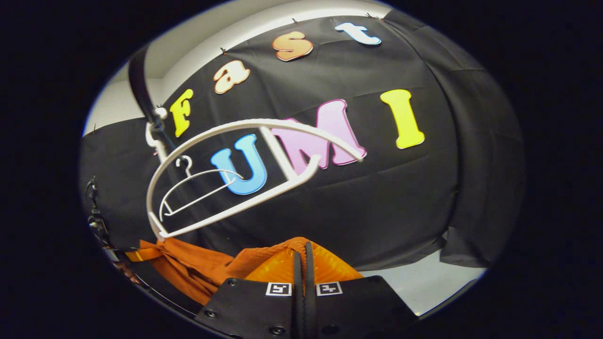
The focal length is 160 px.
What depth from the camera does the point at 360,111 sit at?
57.7 centimetres

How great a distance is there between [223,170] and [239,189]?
5.86 inches

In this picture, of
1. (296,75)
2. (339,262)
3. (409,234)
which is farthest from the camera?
(409,234)

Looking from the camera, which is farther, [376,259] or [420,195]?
[376,259]

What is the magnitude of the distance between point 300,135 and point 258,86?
14.71 inches

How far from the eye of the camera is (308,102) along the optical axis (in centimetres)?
60.5

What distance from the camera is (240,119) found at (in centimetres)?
67.9

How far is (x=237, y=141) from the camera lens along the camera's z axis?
710mm

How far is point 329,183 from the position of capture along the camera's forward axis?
0.698m

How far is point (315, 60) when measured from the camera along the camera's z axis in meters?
0.532

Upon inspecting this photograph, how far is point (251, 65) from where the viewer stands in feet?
1.915

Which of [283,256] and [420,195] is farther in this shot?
[420,195]

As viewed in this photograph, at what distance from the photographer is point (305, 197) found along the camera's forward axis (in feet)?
2.429

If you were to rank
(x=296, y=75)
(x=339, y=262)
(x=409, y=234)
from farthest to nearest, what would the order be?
1. (x=409, y=234)
2. (x=296, y=75)
3. (x=339, y=262)

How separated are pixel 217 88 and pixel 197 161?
1.701 ft

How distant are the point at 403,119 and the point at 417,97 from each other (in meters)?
0.189

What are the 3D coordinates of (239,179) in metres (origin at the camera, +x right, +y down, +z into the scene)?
(-0.345, 0.038, 0.773)

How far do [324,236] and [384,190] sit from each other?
1.447 ft

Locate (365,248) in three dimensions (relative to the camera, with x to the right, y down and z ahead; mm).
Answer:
(405, 542, 793)

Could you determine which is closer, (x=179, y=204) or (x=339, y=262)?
(x=339, y=262)

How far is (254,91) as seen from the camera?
62.7cm

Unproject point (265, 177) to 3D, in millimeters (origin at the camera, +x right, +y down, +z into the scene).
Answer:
(-187, 22, 748)

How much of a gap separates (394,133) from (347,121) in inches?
8.96
